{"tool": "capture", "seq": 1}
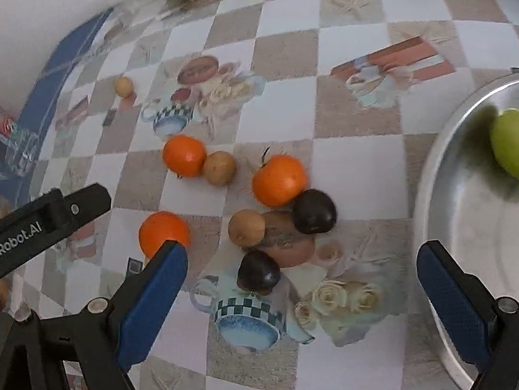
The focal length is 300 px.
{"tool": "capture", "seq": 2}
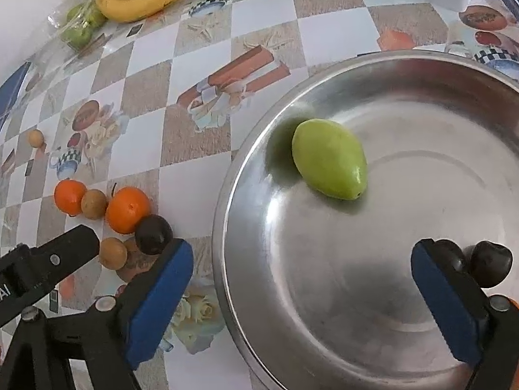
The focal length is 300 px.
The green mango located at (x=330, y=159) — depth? 15.9 cm
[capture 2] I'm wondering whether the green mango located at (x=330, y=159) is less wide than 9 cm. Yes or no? Yes
